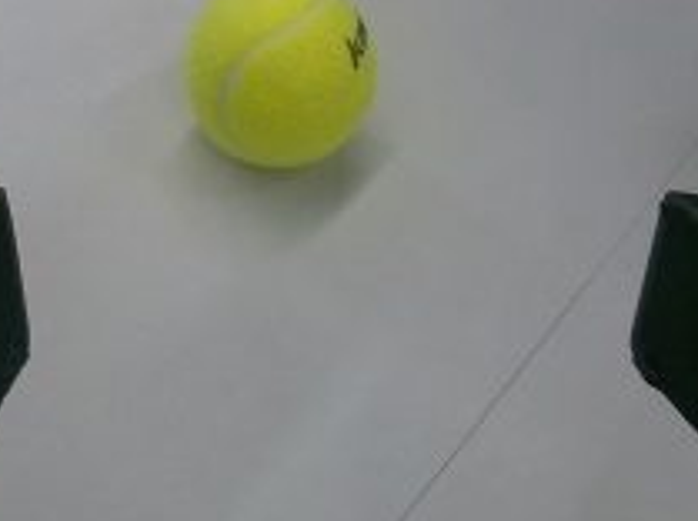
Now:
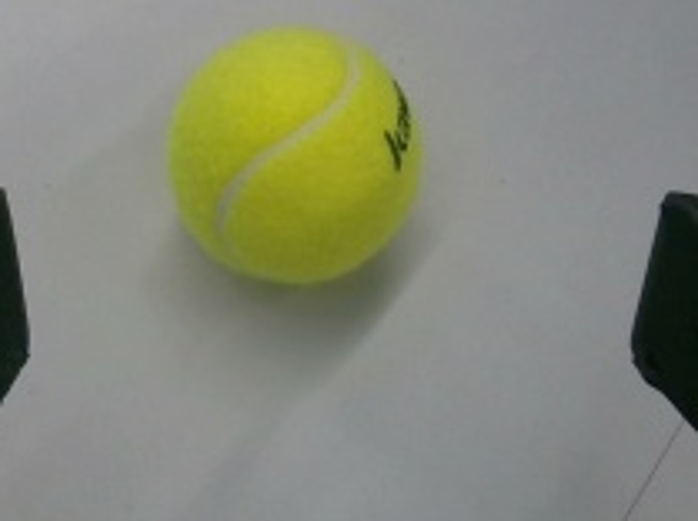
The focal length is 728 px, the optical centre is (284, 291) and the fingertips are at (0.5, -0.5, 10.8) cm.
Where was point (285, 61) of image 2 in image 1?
out of view
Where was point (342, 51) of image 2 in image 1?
out of view
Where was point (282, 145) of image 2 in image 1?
[270, 39]
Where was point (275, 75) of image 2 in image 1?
out of view
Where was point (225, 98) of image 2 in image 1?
[228, 9]
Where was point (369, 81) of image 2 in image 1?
[335, 2]
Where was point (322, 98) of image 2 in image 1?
[300, 9]
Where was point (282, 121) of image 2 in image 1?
[270, 23]
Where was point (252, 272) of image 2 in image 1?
[246, 156]
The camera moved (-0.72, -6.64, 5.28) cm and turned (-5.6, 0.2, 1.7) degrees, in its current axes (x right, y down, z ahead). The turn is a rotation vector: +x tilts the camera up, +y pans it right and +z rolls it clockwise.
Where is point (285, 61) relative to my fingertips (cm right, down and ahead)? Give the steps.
Match in image 1: out of view, so can't triangulate
Estimated depth ≈ 16.7 cm
Right of the camera = (x - centre x) × depth / focal length = (285 - 284) × 16.7 / 728 = 0.0 cm
Down from the camera = (y - centre y) × depth / focal length = (61 - 291) × 16.7 / 728 = -5.3 cm
From the fingertips = (right, down, depth) - fingertips = (0.0, -5.3, 16.7) - (0.5, -0.5, 10.8) = (-0.5, -4.8, 5.9) cm
Would closing now pinch that exact spot? no
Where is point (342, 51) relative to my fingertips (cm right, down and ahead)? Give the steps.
Match in image 1: out of view, so can't triangulate
Estimated depth ≈ 17.2 cm
Right of the camera = (x - centre x) × depth / focal length = (342 - 284) × 17.2 / 728 = 1.4 cm
Down from the camera = (y - centre y) × depth / focal length = (51 - 291) × 17.2 / 728 = -5.7 cm
From the fingertips = (right, down, depth) - fingertips = (1.4, -5.7, 17.2) - (0.5, -0.5, 10.8) = (0.9, -5.2, 6.4) cm
Would closing now pinch that exact spot? no
